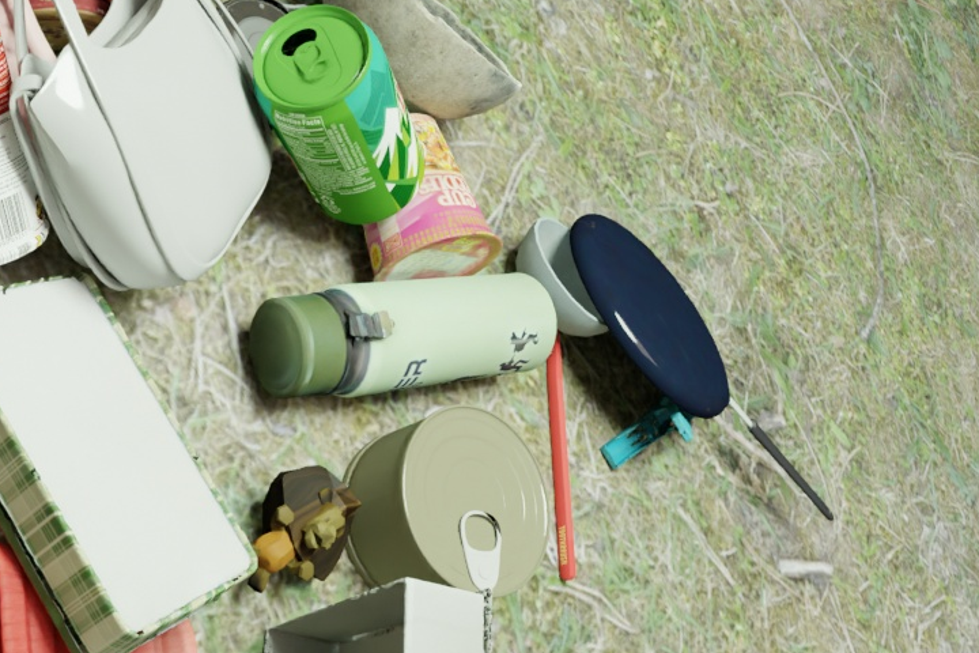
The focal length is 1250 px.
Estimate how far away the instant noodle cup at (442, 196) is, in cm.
90.2
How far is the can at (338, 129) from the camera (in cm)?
80.3
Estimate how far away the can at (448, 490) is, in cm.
83.9
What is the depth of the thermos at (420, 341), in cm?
86.1
